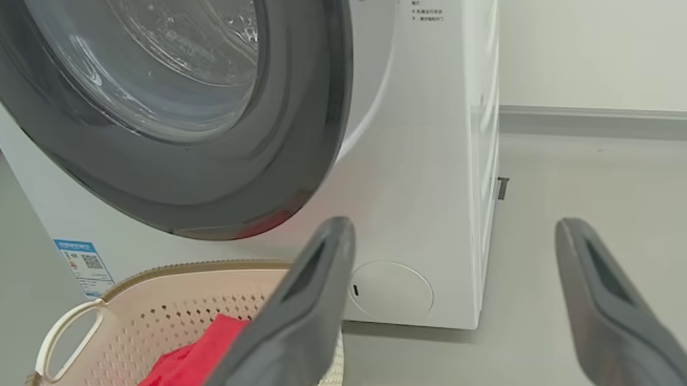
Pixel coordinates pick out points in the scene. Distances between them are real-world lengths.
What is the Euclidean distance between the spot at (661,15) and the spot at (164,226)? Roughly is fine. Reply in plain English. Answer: About 88 cm apart.
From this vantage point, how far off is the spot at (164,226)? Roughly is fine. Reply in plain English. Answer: Roughly 55 cm from the viewpoint.
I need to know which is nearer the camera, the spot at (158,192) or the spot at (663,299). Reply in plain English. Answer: The spot at (158,192).
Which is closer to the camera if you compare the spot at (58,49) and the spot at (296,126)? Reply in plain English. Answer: The spot at (296,126) is closest.
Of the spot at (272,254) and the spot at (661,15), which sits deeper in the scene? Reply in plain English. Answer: It's the spot at (661,15).
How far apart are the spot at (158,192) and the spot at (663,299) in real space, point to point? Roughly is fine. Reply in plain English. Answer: Estimated: 63 cm.
